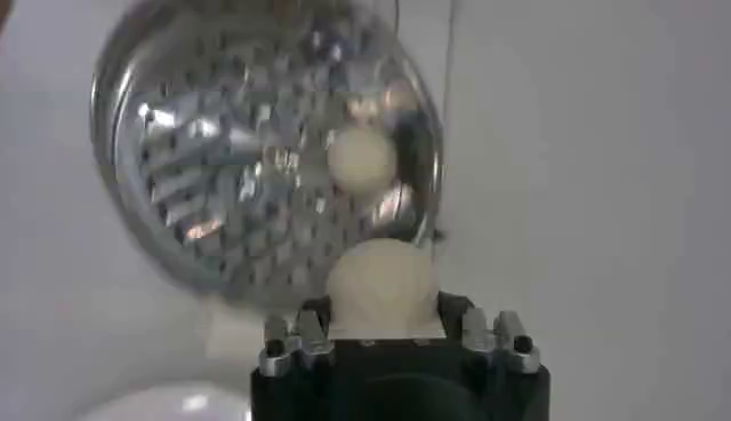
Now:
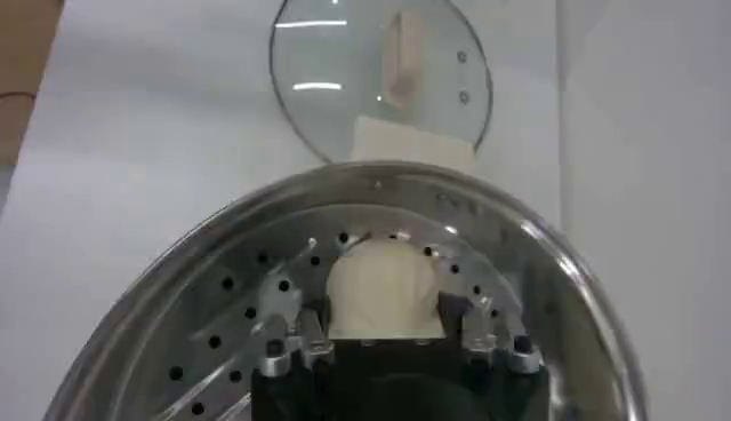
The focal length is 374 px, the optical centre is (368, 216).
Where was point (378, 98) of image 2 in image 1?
out of view
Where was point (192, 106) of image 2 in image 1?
out of view
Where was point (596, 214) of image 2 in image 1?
[466, 99]
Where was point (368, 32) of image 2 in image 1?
out of view
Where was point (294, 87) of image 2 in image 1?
out of view
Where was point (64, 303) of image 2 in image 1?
[55, 75]
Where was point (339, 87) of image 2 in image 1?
out of view
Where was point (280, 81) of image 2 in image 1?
out of view
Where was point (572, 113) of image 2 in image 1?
[459, 32]
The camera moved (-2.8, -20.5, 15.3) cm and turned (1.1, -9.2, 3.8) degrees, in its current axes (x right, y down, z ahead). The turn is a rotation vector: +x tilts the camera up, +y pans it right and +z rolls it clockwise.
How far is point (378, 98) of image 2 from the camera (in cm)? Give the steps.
In image 1: out of view, so can't triangulate
Depth ≈ 45.3 cm
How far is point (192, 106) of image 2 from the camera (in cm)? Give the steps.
In image 1: out of view, so can't triangulate
Depth ≈ 38.6 cm
